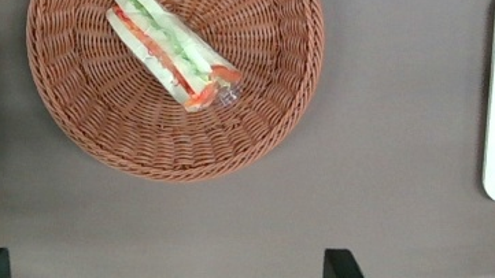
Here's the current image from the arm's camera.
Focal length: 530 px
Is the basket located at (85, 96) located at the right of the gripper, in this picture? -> no
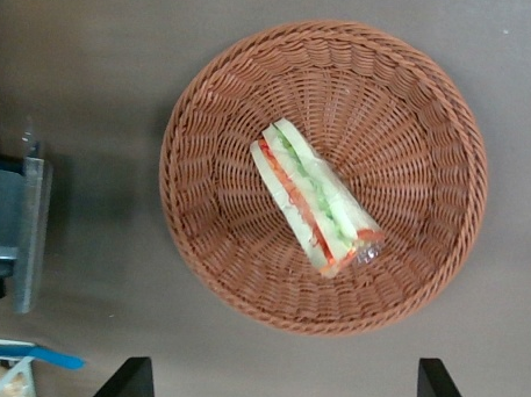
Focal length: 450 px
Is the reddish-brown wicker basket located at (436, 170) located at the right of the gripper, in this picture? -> yes
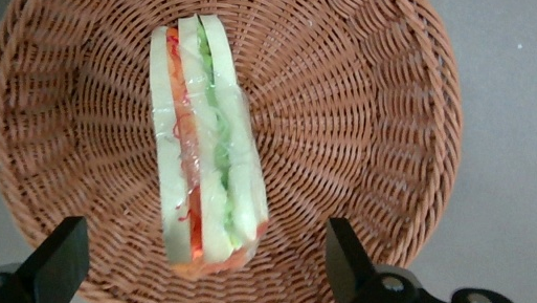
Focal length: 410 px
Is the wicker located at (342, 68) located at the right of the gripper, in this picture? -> yes
